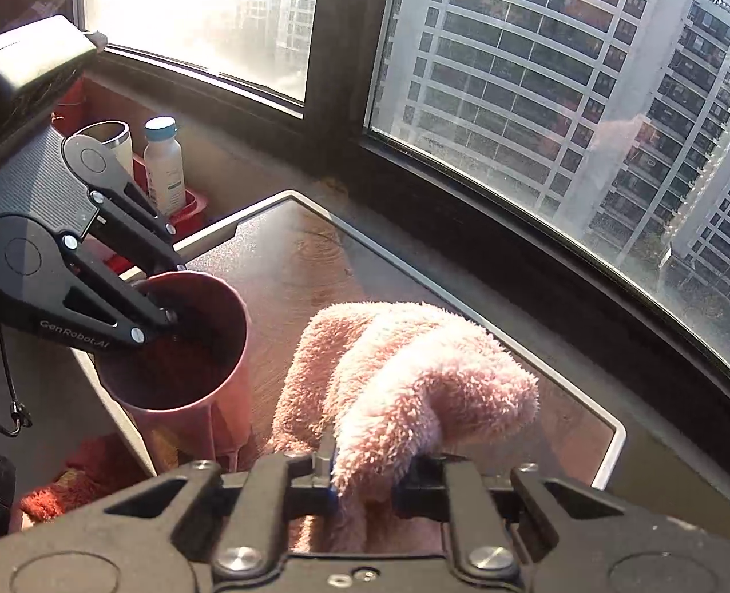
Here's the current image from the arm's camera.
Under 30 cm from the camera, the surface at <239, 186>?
No
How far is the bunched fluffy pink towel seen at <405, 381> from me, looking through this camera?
It's about 11 cm away.
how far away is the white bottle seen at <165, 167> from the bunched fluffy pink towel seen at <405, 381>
I get 48 cm.
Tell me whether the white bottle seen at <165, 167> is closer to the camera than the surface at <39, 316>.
No
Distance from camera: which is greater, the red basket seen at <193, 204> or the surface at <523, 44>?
The red basket seen at <193, 204> sits farther back.
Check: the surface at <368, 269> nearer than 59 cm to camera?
Yes
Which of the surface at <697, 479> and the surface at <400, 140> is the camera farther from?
My answer is the surface at <400, 140>.
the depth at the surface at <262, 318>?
Its depth is about 32 cm.
